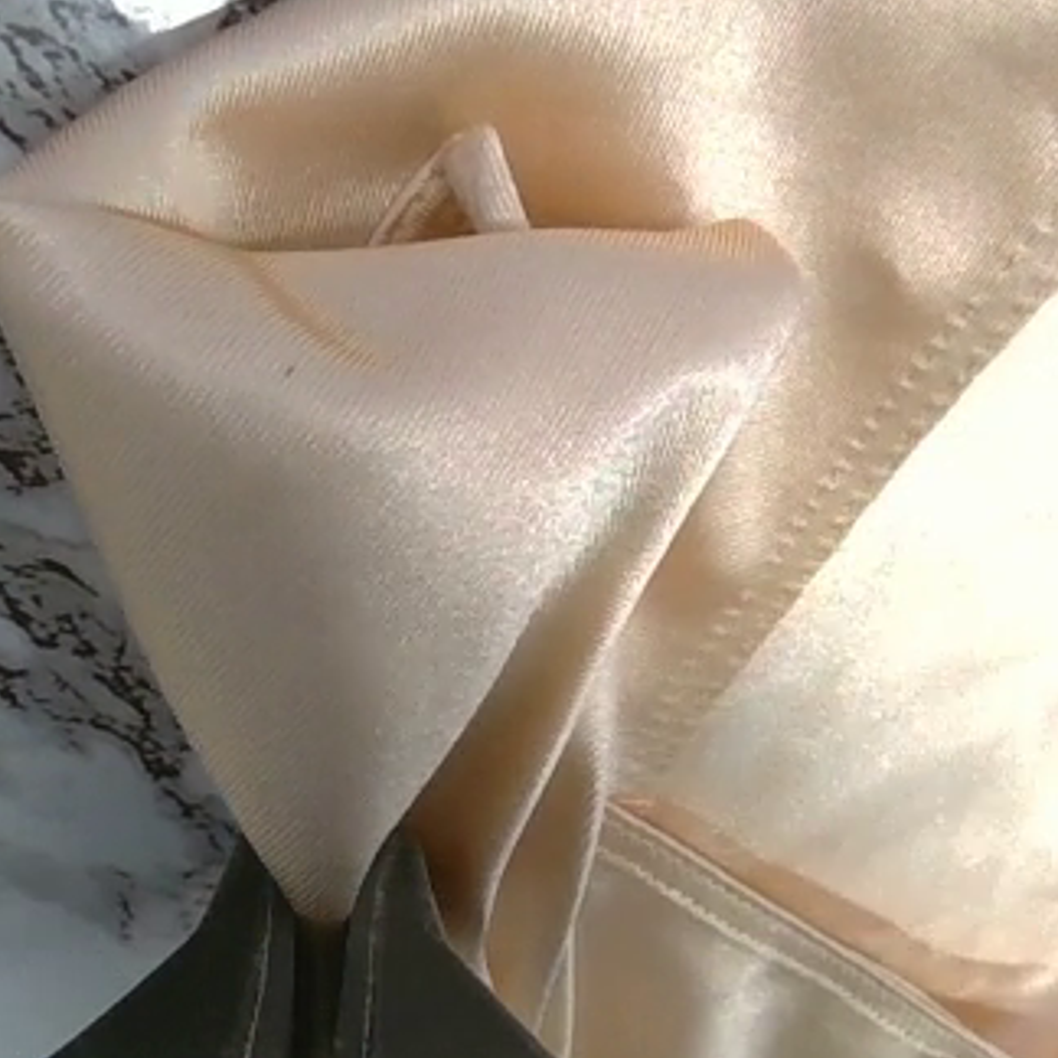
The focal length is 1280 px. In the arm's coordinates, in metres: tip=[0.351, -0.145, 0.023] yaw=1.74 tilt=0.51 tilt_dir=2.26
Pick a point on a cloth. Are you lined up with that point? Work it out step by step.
Cloth: pixel (961, 282)
Where the gripper would land: (319, 834)
Offset right in the image: about 0.079 m
Offset up in the image: about 0.058 m
Image right, in the arm's axes = (cos(yaw), sin(yaw)) = (cos(1.74), sin(1.74)) = (-0.168, 0.986)
Image up, in the arm's axes = (-sin(yaw), cos(yaw)) = (-0.986, -0.168)
Move = offset right * image right + offset up * image up = 0.079 * (-0.168, 0.986) + 0.058 * (-0.986, -0.168) = (-0.070, 0.068) m
Target = tip + move = (0.351, -0.145) + (-0.070, 0.068) = (0.281, -0.077) m
Length of the move = sqrt((-0.070)^2 + 0.068^2) = 0.098 m
Lined up (within 0.02 m)? 0.098 >= 0.02, so no
